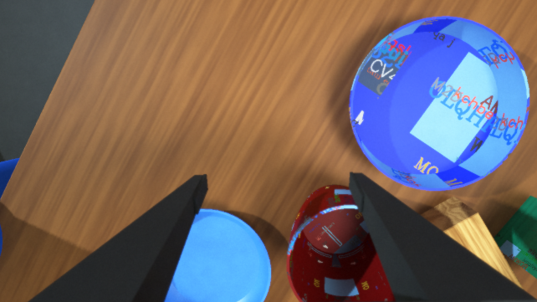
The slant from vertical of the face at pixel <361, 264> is 10 degrees.
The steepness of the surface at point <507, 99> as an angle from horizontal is 79 degrees.
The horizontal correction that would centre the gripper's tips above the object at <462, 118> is 0.097 m.
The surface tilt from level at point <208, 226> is 0 degrees.
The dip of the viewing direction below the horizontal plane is 78 degrees.
